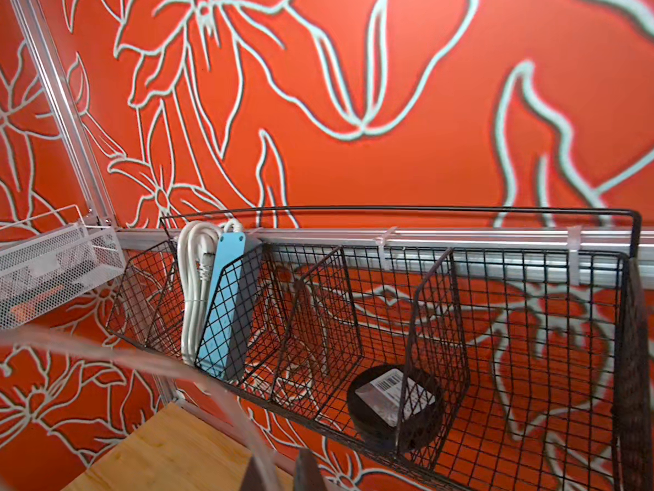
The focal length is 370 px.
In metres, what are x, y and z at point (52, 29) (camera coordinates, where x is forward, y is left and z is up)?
(0.624, 0.497, 0.363)

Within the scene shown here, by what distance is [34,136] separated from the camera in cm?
64.7

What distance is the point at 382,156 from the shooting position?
36.8cm

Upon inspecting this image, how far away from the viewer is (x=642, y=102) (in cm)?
26.0

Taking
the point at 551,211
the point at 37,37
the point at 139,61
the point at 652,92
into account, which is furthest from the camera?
the point at 37,37

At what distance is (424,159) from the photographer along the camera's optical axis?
34.6 centimetres

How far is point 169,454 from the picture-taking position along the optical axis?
0.692m

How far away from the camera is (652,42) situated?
0.249 metres

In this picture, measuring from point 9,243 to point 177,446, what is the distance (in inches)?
19.15

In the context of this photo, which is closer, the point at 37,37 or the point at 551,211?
the point at 551,211

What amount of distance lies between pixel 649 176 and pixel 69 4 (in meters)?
0.769

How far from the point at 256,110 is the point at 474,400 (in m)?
0.385

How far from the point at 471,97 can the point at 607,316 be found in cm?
19.1

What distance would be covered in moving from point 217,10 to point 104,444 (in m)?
0.841

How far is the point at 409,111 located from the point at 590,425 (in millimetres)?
303

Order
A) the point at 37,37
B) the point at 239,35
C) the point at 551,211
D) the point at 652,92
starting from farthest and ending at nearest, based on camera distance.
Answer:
the point at 37,37 > the point at 239,35 > the point at 551,211 > the point at 652,92

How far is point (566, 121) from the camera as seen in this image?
0.283 meters

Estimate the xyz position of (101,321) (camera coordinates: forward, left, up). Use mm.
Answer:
(754, 499, -155)

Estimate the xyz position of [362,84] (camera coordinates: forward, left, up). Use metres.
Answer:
(0.353, -0.030, 0.137)

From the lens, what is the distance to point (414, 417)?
30.6cm

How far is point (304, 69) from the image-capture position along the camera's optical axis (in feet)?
1.247

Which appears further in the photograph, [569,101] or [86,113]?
[86,113]

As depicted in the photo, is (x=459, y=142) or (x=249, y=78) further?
(x=249, y=78)
